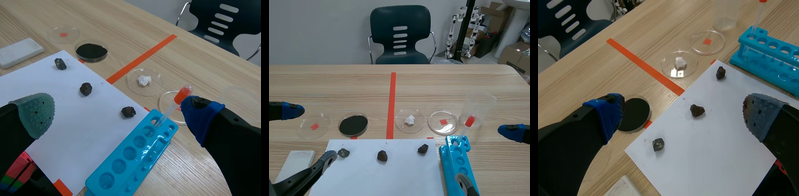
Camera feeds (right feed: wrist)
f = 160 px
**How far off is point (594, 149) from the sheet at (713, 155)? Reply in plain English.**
Point (594, 149) lies at a distance from the sheet at (713, 155) of about 237 mm.

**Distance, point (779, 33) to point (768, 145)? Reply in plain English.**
The Euclidean distance from point (779, 33) to point (768, 145) measures 431 mm.

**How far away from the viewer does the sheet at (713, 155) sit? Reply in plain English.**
From where the picture was taken, the sheet at (713, 155) is about 281 mm away.

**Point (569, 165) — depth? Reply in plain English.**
Relative to the camera, point (569, 165) sits at a depth of 69 mm.

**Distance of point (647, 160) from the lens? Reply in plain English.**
The image puts point (647, 160) at a depth of 293 mm.

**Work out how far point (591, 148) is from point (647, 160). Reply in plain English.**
Point (591, 148) and point (647, 160) are 226 mm apart.

